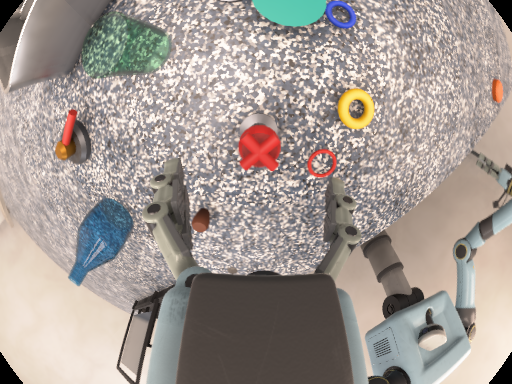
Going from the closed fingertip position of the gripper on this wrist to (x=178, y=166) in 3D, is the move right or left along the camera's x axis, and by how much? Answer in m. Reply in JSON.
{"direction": "left", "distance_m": 0.056}

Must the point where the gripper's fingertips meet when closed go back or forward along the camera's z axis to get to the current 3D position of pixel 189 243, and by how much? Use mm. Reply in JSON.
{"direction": "back", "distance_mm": 35}

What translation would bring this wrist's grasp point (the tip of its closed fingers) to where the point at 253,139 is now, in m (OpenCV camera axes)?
(-0.003, -0.041, 0.017)

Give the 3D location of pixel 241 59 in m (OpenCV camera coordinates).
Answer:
(-0.018, -0.165, 0.184)

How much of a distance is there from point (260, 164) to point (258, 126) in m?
0.039

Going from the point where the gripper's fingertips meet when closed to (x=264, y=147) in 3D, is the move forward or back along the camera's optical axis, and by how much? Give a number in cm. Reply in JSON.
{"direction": "forward", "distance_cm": 1.9}

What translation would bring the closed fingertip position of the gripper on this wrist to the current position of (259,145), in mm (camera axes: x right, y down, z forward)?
(3, -36, 20)

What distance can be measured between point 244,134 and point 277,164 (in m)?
0.043

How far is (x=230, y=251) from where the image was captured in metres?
0.384

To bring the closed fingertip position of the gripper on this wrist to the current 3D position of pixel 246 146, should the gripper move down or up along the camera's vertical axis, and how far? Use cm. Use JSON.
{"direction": "up", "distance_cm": 3.5}

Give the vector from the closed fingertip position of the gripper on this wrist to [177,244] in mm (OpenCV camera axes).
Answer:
(-33, 29, -77)

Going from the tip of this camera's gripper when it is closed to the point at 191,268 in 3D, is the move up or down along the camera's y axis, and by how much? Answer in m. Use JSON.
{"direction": "down", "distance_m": 0.035}

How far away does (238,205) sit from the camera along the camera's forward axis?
0.311 m

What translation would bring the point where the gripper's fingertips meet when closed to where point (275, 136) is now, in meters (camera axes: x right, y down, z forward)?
(0.017, -0.043, 0.014)

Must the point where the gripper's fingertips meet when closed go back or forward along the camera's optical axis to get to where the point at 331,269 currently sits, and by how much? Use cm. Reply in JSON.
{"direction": "back", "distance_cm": 7.1}

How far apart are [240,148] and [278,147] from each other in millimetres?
38

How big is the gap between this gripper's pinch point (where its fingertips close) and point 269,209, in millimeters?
176

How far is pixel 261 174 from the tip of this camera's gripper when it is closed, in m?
0.133

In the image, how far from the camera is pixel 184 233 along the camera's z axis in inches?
4.15

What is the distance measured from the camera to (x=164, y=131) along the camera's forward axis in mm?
235
